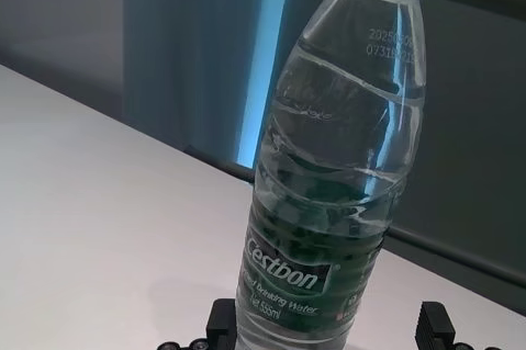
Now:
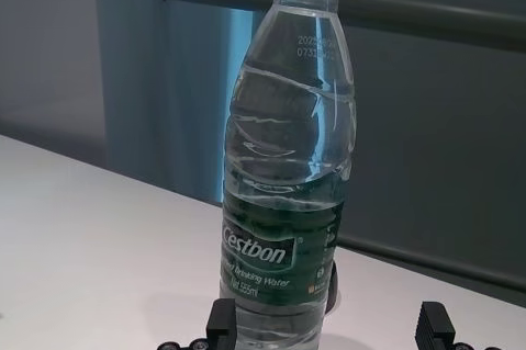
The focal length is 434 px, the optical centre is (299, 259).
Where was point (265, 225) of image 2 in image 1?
[298, 247]
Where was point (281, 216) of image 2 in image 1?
[318, 239]
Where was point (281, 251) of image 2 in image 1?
[313, 277]
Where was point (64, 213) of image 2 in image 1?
[71, 170]
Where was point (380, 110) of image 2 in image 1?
hidden
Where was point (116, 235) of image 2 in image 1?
[126, 202]
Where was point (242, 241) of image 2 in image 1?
[268, 259]
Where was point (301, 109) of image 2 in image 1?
[360, 112]
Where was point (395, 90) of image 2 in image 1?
[440, 62]
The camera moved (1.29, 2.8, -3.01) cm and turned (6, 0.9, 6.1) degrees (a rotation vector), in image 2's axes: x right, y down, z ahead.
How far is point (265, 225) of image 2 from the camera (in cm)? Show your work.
Match in image 1: (298, 247)
Lens distortion: small
Without the rotation = (298, 247) rotated by (-6, -0.9, -6.1) degrees = (292, 293)
Disparity in y = 293 - 225 = 68 px
Pixels from centre = 293 - 259 = 34 px
Depth = (focal length * move down - pixels from centre * move ahead) / disparity = (434 * 2.8 - 34 * (-3.01)) / 68 = (1215.2 - (-102.34)) / 68 = 1317.54 / 68 = 19.4 cm
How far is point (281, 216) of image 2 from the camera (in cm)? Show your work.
Match in image 1: (318, 239)
Lens distortion: small
Without the rotation = (318, 239) rotated by (-6, -0.9, -6.1) degrees = (311, 283)
Disparity in y = 283 - 216 = 67 px
Pixels from centre = 283 - 259 = 24 px
Depth = (focal length * move down - pixels from centre * move ahead) / disparity = (434 * 2.8 - 24 * (-3.01)) / 67 = (1215.2 - (-72.24)) / 67 = 1287.44 / 67 = 19.2 cm
